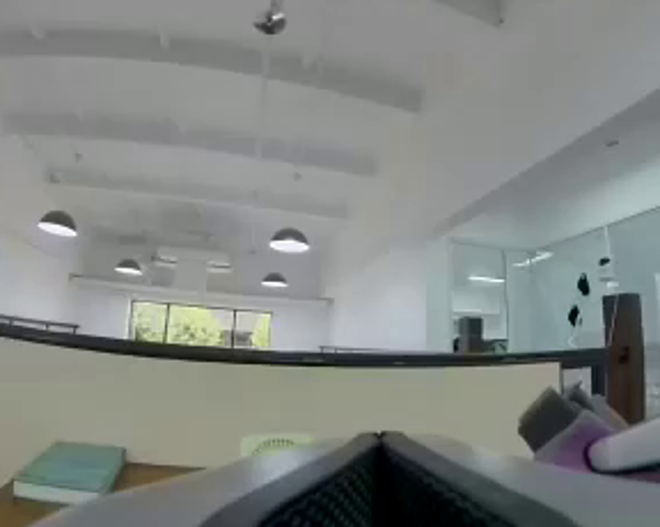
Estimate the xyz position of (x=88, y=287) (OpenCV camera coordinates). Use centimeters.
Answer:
(-445.0, 42.6, 584.9)

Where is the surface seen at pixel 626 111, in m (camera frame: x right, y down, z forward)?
(1.563, -0.844, 1.361)

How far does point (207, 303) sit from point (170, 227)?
1.728 metres

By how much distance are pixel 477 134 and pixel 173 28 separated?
317.0cm

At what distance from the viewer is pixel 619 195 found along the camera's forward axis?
298.5 cm

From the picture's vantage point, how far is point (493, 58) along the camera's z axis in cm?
252.8

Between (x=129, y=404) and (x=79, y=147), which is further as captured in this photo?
(x=79, y=147)

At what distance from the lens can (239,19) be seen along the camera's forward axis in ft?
9.706

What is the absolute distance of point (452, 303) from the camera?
159.98 inches

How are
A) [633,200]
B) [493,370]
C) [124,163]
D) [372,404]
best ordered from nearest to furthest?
[372,404] → [493,370] → [633,200] → [124,163]

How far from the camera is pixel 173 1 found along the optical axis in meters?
2.725

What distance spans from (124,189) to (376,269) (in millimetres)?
4235

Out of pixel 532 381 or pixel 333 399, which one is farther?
pixel 532 381

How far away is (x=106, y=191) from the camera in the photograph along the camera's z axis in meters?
5.359

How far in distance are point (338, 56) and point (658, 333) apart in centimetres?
435.6

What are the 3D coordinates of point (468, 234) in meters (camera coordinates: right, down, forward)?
(1.817, -0.386, 4.297)

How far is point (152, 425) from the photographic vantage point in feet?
2.515

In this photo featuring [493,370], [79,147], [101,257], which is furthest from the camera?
[101,257]

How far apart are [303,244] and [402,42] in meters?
2.653

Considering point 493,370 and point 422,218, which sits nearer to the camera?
point 493,370

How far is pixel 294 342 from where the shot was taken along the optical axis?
262.37 inches

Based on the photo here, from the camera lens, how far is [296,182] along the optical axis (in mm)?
5428

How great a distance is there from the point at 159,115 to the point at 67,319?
4071 mm
